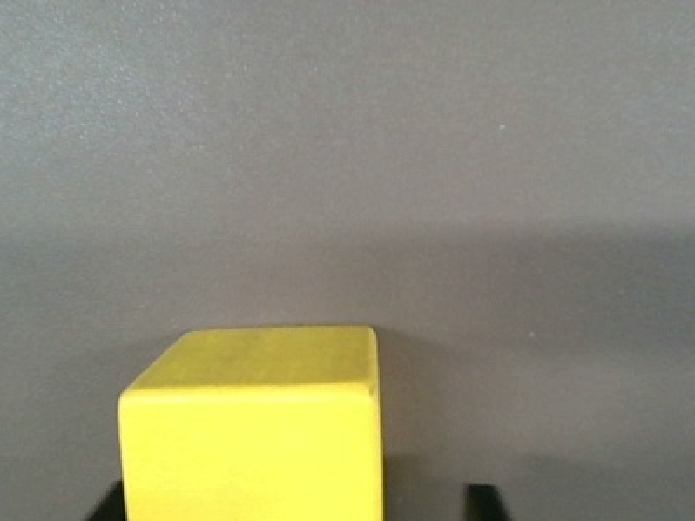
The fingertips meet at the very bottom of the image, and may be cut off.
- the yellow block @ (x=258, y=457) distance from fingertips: 4.6 centimetres.
